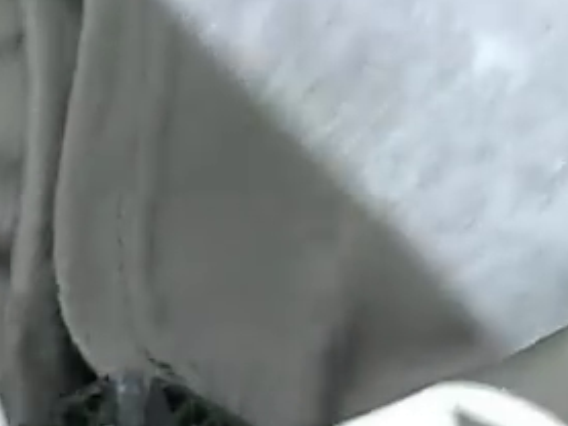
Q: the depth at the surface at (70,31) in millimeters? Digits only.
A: 145
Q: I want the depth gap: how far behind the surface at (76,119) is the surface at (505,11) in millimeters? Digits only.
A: 75
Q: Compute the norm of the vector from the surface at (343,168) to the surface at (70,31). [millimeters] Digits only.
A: 65
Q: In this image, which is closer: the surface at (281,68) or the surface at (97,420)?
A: surface at (97,420)
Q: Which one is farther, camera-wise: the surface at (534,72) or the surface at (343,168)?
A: surface at (534,72)
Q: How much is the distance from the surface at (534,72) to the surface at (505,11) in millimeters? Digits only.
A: 15
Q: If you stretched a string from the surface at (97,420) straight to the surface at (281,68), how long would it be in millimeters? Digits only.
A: 90
